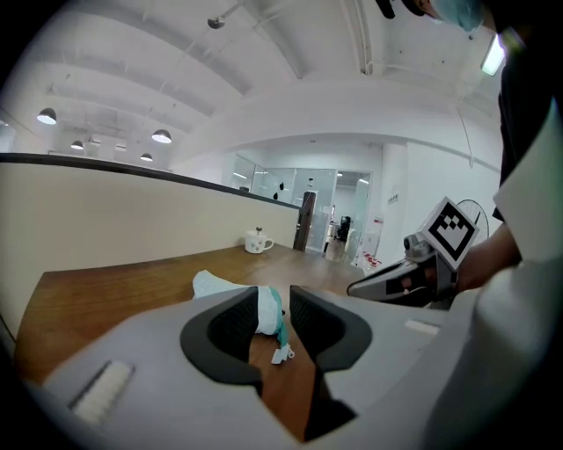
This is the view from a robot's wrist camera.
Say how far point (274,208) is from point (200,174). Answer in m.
3.83
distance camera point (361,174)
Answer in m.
3.45
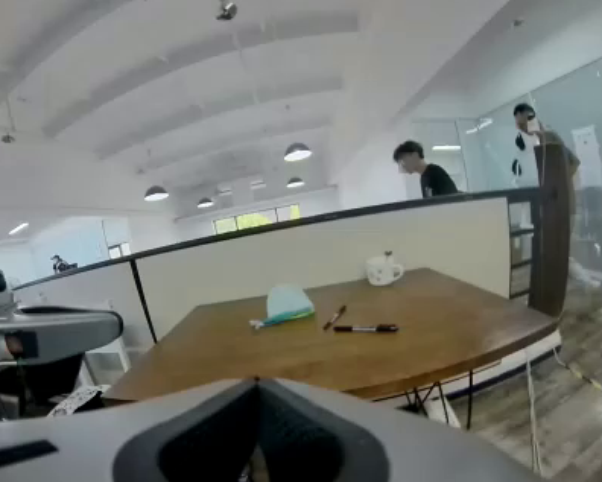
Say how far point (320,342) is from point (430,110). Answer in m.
4.68
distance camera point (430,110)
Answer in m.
3.67
